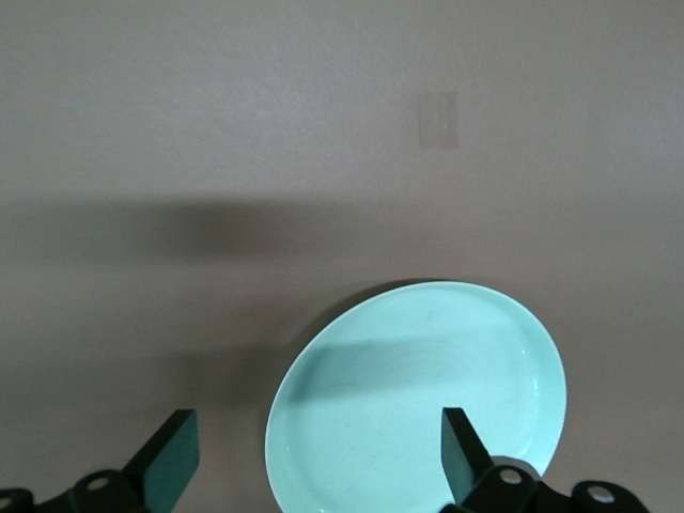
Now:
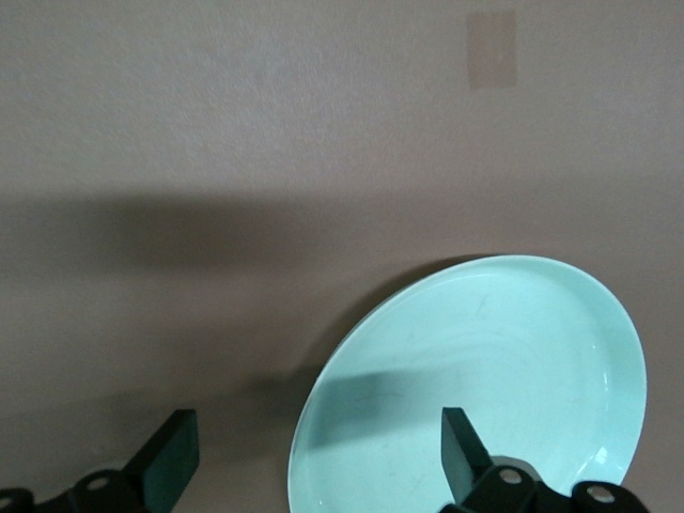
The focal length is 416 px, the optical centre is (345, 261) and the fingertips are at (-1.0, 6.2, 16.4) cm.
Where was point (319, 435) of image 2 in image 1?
[293, 411]
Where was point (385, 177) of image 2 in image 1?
[354, 212]
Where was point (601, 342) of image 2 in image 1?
[531, 357]
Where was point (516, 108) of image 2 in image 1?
[459, 165]
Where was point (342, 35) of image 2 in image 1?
[323, 102]
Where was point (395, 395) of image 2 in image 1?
[355, 386]
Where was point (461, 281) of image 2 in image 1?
[412, 298]
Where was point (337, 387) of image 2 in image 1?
[307, 375]
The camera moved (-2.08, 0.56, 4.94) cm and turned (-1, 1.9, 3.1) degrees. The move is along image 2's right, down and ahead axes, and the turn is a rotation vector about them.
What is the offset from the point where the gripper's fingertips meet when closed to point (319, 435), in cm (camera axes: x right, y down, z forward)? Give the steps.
In image 1: (293, 411)
Lens distortion: small
With the camera's turn undone = (293, 411) rotated by (1, -1.9, -3.1) degrees = (287, 406)
Parallax in x = 287 - 319 = -32 px
Pixels from centre = 287 - 345 = -58 px
Depth = (focal length * move right - pixels from centre * move ahead) / parallax = (416 * (-2.08) - (-58) * 4.94) / (-32) = (-865.28 - (-286.52)) / (-32) = -578.76 / (-32) = 18.1 cm
Right of the camera = (x - centre x) * depth / focal length = (319 - 345) * 18.1 / 416 = -1.1 cm
Down from the camera = (y - centre y) * depth / focal length = (435 - 261) * 18.1 / 416 = 7.6 cm
Offset = (right, down, depth) - fingertips = (-1.1, 7.6, 18.1) - (-1.0, 6.2, 16.4) = (-0.1, 1.4, 1.7) cm
Would the fingertips close on that exact spot? no
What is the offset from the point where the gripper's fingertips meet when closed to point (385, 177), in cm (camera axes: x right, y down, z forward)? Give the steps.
In image 1: (354, 212)
Lens distortion: small
With the camera's turn undone = (354, 212) rotated by (1, -1.9, -3.1) degrees = (337, 205)
Parallax in x = 337 - 385 = -48 px
Pixels from centre = 337 - 345 = -8 px
Depth = (focal length * move right - pixels from centre * move ahead) / parallax = (416 * (-2.08) - (-8) * 4.94) / (-48) = (-865.28 - (-39.52)) / (-48) = -825.76 / (-48) = 17.2 cm
Right of the camera = (x - centre x) * depth / focal length = (385 - 345) * 17.2 / 416 = 1.7 cm
Down from the camera = (y - centre y) * depth / focal length = (177 - 261) * 17.2 / 416 = -3.5 cm
Offset = (right, down, depth) - fingertips = (1.7, -3.5, 17.2) - (-1.0, 6.2, 16.4) = (2.7, -9.7, 0.8) cm
Would the fingertips close on that exact spot? no
